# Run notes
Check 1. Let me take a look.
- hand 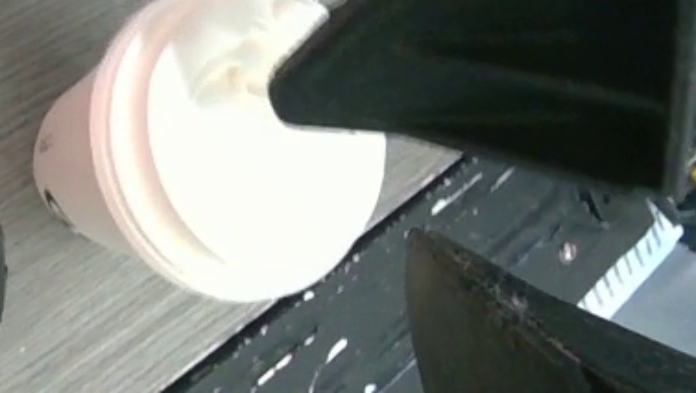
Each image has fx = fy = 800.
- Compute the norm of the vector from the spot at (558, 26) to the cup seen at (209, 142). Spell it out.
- four inches
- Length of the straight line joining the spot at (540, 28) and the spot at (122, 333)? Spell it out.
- nine inches
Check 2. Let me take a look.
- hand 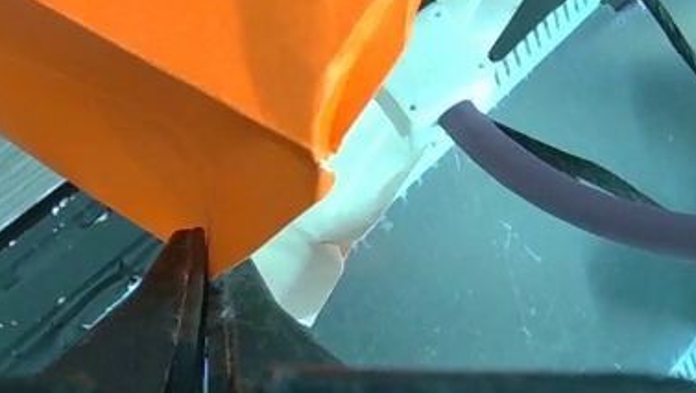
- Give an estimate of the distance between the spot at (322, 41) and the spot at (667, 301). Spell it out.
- twenty-seven inches
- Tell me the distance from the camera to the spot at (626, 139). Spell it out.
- twenty-five inches
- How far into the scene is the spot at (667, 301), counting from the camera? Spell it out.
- twenty-eight inches
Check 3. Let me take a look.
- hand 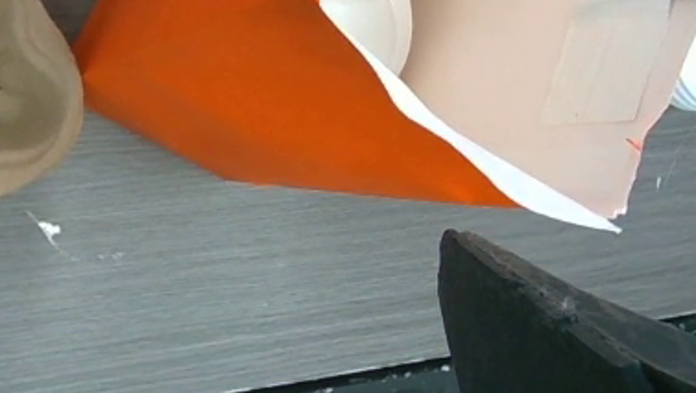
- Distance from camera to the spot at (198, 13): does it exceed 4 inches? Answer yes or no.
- yes
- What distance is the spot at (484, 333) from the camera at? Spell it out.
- five inches
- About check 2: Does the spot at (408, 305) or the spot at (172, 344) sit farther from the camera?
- the spot at (408, 305)
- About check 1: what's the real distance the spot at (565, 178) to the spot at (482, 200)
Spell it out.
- eleven inches
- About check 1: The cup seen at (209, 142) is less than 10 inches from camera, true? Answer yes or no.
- yes
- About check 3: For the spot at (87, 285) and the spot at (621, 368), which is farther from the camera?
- the spot at (87, 285)
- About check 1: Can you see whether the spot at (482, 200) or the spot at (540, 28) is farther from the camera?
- the spot at (482, 200)
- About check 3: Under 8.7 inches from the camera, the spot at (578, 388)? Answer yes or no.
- yes
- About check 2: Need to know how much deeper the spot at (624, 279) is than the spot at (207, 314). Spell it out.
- twenty-two inches
